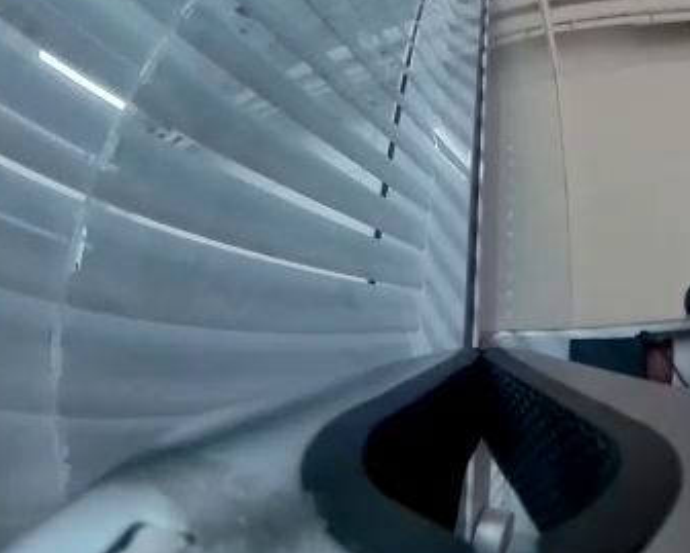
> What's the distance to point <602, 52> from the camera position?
It's 1.128 m away.
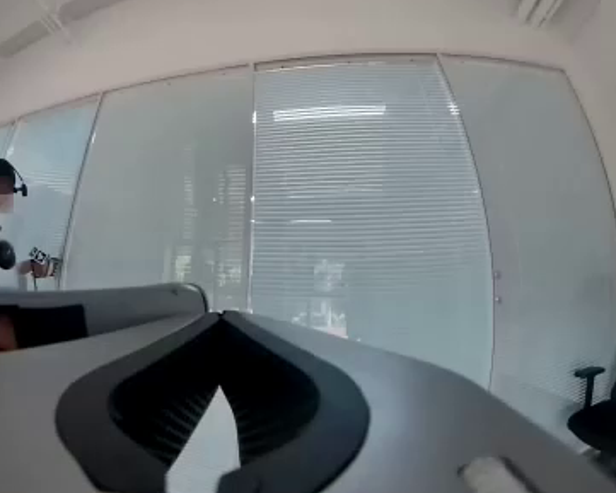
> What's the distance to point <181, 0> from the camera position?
It's 1.301 m away.
